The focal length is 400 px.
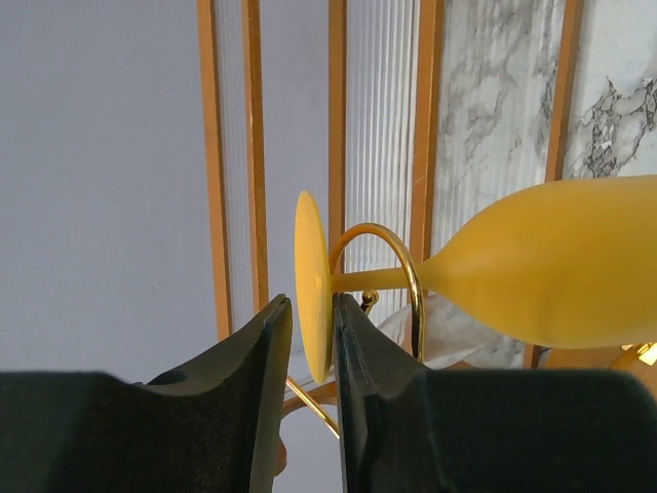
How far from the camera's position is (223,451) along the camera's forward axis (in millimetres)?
62

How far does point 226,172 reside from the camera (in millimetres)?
353

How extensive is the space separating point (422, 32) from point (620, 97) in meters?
0.185

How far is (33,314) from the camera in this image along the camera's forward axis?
0.488 meters

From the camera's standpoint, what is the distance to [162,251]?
0.549 m

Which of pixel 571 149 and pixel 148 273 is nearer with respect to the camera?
pixel 571 149

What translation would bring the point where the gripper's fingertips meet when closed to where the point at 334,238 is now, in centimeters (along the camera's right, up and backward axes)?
(0.9, 3.3, -30.5)

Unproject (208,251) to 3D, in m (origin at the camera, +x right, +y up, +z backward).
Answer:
(-0.181, 0.001, -0.588)

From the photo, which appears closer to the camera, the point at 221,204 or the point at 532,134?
the point at 221,204

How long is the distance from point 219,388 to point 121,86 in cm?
47.2

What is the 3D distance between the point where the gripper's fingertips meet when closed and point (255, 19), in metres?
0.214

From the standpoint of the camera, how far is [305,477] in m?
0.568

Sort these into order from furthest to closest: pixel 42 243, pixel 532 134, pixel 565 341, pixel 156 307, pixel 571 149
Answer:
pixel 156 307 → pixel 42 243 → pixel 532 134 → pixel 571 149 → pixel 565 341

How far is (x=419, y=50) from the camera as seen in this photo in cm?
32.2

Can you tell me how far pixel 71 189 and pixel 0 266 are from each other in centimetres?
11.6

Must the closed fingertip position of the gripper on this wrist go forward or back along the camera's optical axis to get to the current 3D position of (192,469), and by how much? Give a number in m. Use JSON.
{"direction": "back", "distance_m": 0.093}

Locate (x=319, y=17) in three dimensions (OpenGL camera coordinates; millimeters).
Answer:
(-16, 290, -496)

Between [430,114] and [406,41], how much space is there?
223 millimetres

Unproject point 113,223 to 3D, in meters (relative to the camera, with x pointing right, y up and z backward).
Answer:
(-0.272, 0.035, -0.496)

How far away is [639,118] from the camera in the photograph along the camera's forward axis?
337 mm

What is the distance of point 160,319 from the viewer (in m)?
0.593

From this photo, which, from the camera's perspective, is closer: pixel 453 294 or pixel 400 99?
pixel 453 294

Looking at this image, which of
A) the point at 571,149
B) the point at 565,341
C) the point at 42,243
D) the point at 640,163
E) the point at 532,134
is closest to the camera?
the point at 565,341

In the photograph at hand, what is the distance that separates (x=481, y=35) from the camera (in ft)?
1.452

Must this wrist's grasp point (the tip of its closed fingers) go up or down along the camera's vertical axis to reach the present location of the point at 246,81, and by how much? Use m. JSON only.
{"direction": "up", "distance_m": 0.137}

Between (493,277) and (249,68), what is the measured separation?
8.48 inches

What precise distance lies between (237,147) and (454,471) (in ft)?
1.061
